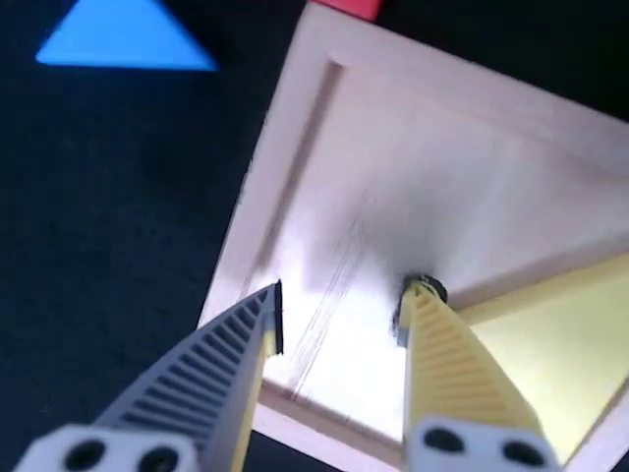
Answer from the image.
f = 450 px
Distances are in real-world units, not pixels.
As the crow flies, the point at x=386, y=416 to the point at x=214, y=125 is 11.3 cm.
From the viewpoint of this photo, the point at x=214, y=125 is 13.8 cm away.
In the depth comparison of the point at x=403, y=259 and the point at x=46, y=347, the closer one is the point at x=403, y=259.
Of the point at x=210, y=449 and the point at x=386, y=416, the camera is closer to the point at x=210, y=449.
